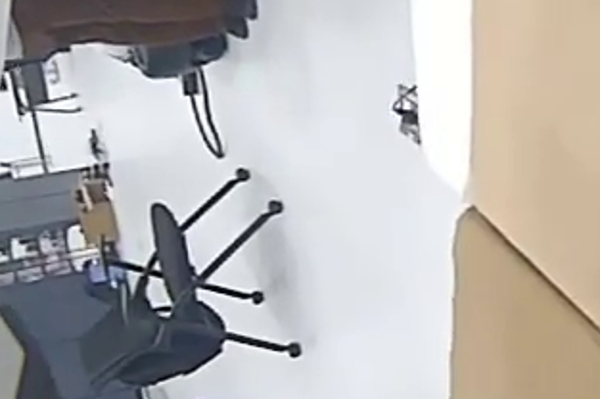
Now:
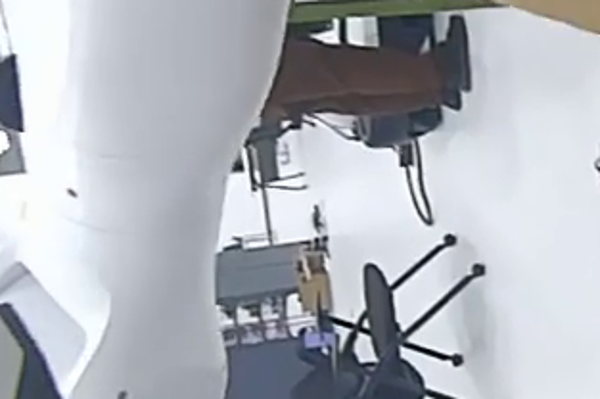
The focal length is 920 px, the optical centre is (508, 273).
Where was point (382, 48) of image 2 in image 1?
out of view
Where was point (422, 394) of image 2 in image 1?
[223, 338]
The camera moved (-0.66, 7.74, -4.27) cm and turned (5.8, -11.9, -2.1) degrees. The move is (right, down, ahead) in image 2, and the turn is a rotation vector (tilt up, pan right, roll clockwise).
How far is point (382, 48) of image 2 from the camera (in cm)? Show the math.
Match in image 1: out of view, so can't triangulate
Estimated depth ≈ 304.8 cm
